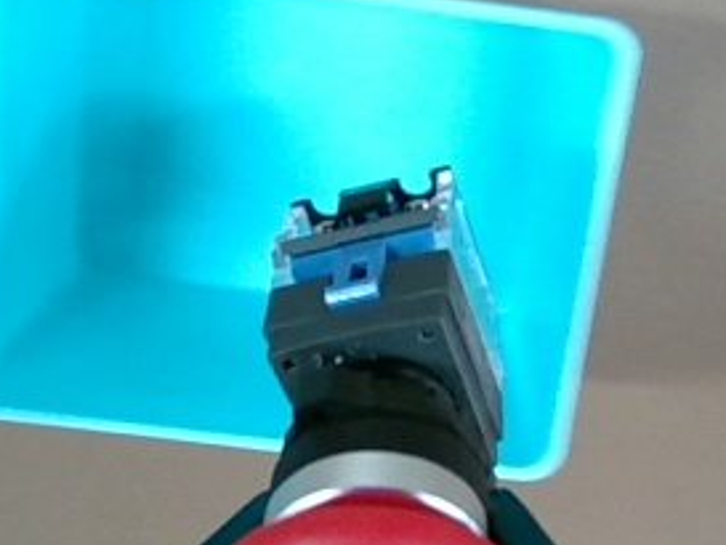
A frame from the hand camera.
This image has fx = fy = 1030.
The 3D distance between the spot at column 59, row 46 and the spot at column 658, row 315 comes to 18 cm.
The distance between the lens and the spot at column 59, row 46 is 27 cm.
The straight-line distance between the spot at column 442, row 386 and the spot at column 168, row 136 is 17 cm.
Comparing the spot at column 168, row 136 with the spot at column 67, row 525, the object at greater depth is the spot at column 67, row 525.
